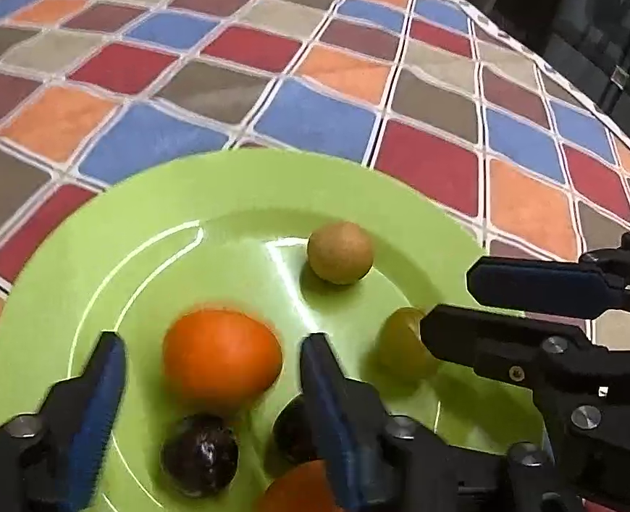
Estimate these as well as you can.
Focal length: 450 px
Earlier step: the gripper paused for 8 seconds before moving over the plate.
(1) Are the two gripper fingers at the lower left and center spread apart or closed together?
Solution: Spread apart
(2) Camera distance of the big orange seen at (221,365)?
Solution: Looks like 0.116 metres.
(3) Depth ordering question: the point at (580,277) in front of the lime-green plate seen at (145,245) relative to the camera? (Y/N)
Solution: Y.
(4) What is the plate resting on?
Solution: The plate is resting on a tablecloth patterned with colorful squares.
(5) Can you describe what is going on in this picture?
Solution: Black gripper fingers reach over a lime-green plate holding small round items that look like fruit, in orange, dark purple, tan and yellow-green. The plate sits on a colorful checked tablecloth.
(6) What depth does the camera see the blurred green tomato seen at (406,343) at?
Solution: It's 0.163 metres away.
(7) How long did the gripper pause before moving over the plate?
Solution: The gripper paused for 8 seconds.
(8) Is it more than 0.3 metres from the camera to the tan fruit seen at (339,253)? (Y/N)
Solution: N.
